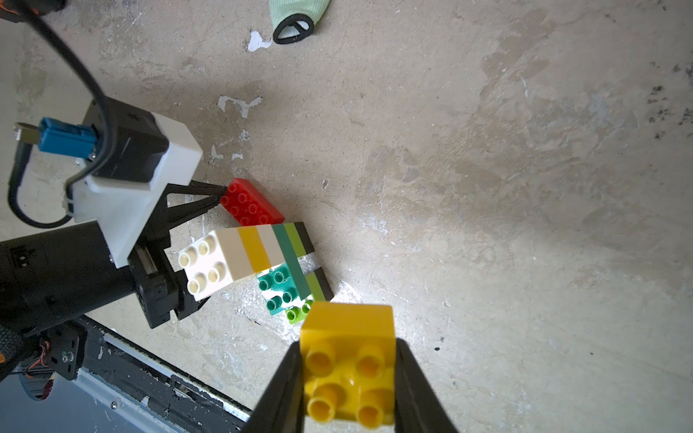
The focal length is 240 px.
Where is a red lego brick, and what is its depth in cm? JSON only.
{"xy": [244, 202], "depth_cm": 24.9}
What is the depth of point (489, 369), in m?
0.207
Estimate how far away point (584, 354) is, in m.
0.189
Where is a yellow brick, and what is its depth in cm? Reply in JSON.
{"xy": [347, 332], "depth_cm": 7.9}
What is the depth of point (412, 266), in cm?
22.5
